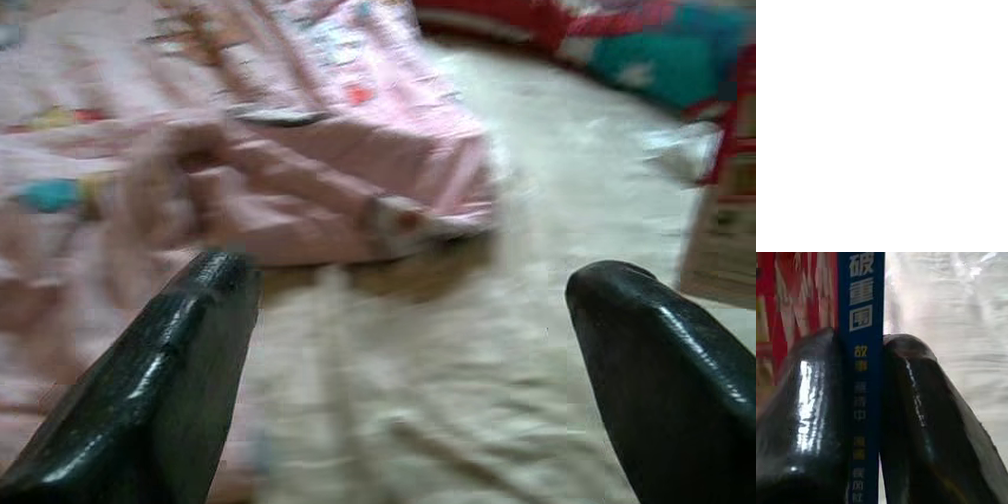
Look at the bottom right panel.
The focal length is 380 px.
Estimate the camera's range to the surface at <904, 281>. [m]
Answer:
0.729 metres
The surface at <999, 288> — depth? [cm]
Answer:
72.2 centimetres
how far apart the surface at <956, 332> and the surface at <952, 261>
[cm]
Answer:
23.5 centimetres
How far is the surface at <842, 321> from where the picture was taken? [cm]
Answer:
7.6 centimetres
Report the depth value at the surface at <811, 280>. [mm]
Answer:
114 millimetres
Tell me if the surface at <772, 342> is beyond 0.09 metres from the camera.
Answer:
yes
